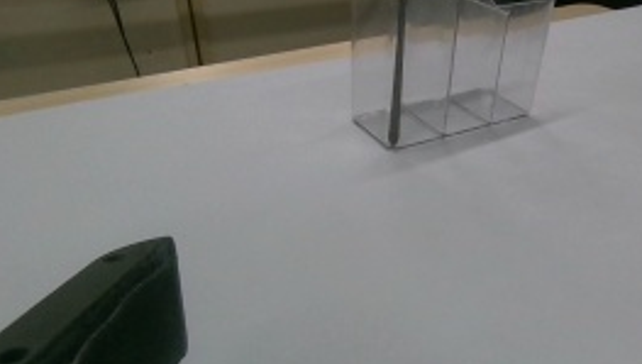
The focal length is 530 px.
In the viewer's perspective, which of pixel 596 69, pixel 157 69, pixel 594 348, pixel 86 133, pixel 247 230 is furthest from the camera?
pixel 157 69

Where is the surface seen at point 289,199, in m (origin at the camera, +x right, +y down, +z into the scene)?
(-0.017, 0.010, 0.307)

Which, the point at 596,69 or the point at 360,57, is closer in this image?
the point at 360,57

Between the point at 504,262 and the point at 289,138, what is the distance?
6.95 inches

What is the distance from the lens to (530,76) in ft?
1.218

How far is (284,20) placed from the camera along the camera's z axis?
1653mm

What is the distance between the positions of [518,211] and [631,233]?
0.060 metres

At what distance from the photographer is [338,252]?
26.4cm

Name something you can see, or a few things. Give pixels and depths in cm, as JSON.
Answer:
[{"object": "organiser", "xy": [467, 45], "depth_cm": 33.2}]

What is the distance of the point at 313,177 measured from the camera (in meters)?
0.327

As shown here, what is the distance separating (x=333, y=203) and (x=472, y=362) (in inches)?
5.02

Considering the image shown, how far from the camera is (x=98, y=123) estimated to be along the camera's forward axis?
15.64 inches

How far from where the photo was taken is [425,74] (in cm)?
32.9

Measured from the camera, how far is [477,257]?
25.7 centimetres

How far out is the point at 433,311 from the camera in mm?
228

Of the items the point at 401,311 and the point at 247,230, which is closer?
the point at 401,311

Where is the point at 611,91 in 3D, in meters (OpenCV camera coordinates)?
(0.243, -0.076, 0.427)

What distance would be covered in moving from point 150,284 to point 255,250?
0.622 ft
